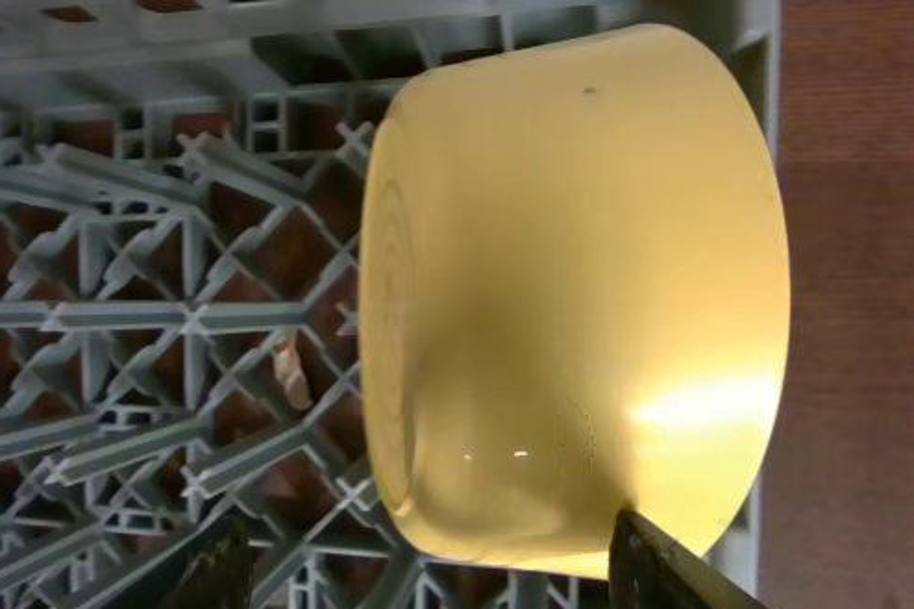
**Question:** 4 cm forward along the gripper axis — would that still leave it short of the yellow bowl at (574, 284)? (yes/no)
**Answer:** No

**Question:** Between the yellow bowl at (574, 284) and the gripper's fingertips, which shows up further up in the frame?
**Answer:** The yellow bowl at (574, 284)

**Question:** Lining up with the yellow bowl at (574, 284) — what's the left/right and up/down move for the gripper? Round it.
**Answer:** Right 2 cm, up 4 cm

